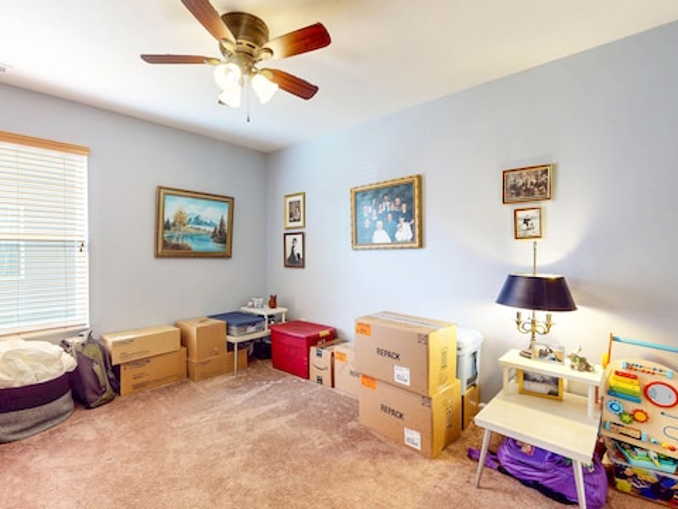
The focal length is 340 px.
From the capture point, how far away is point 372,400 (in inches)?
96.4

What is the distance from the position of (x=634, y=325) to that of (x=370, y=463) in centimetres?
179

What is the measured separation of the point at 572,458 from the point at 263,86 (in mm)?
2428

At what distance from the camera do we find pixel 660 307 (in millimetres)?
2135

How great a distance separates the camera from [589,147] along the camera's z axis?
2320mm

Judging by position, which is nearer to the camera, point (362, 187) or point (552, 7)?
point (552, 7)

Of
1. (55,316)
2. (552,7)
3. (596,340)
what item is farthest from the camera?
(55,316)

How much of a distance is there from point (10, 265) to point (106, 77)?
166cm

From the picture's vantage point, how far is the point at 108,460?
1936mm

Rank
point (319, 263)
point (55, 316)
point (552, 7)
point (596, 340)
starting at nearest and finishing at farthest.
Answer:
point (552, 7) → point (596, 340) → point (55, 316) → point (319, 263)

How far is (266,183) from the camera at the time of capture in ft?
14.4

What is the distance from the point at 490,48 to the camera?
2.23 metres

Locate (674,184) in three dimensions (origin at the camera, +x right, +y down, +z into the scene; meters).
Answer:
(1.88, -0.40, 2.10)

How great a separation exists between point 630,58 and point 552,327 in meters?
1.71

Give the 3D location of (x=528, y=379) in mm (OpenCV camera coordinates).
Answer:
(1197, 798, 2289)

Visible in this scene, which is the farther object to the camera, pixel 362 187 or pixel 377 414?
pixel 362 187

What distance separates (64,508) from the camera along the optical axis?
1.56m

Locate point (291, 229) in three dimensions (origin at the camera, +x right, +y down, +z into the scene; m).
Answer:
(-0.60, -0.31, 4.11)

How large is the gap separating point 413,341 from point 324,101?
2.07 meters

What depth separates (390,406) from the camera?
7.69ft

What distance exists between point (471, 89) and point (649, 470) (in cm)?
260

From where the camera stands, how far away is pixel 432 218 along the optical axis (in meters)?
2.99

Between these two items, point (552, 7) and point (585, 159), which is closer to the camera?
point (552, 7)
